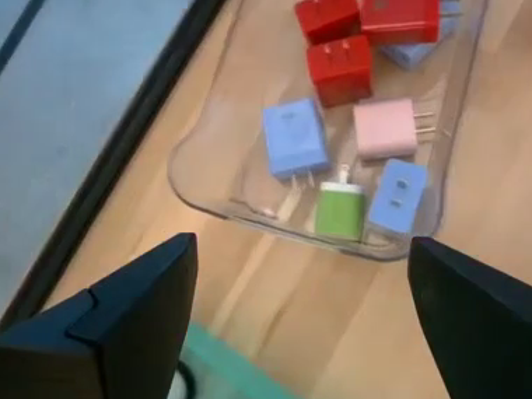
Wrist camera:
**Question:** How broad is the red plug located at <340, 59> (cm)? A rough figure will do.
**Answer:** 4 cm.

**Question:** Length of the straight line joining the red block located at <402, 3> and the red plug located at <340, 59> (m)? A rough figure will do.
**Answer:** 0.06 m.

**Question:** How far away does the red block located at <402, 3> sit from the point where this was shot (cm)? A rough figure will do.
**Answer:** 33 cm.

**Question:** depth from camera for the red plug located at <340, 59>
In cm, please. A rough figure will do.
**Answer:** 33 cm.

